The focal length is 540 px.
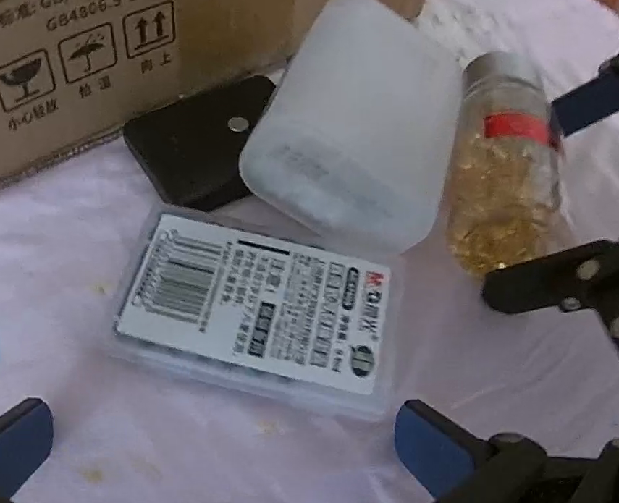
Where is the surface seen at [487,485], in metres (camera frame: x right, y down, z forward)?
(0.030, 0.037, 0.079)

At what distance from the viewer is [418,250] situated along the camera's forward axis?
0.194 meters

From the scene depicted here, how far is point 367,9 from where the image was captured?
186 mm

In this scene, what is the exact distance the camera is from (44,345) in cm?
15.1

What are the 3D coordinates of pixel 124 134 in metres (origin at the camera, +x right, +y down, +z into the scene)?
(-0.070, -0.046, 0.196)

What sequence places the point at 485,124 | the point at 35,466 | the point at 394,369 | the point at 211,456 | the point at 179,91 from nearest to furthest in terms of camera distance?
1. the point at 35,466
2. the point at 211,456
3. the point at 394,369
4. the point at 485,124
5. the point at 179,91

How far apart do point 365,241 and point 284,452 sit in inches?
2.77

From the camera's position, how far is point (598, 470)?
80 mm

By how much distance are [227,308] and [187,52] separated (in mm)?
104

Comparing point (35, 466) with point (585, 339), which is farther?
point (585, 339)

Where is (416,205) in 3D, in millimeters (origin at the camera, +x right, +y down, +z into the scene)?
(33, -14, 162)

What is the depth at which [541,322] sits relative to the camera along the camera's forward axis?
18.5 centimetres

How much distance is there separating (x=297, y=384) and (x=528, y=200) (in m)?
0.091

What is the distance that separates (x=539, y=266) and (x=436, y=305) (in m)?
0.039

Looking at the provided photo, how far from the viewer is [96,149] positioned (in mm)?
195

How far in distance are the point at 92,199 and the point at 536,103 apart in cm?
16.9

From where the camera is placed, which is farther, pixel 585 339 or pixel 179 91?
pixel 179 91

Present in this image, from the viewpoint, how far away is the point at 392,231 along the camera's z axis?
6.53 inches

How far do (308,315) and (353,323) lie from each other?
0.014 meters

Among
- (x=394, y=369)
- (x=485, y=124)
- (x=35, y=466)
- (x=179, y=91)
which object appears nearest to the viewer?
(x=35, y=466)

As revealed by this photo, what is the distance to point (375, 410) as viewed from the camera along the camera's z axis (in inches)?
5.97

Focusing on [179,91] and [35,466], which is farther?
[179,91]

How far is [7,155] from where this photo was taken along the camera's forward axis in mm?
170
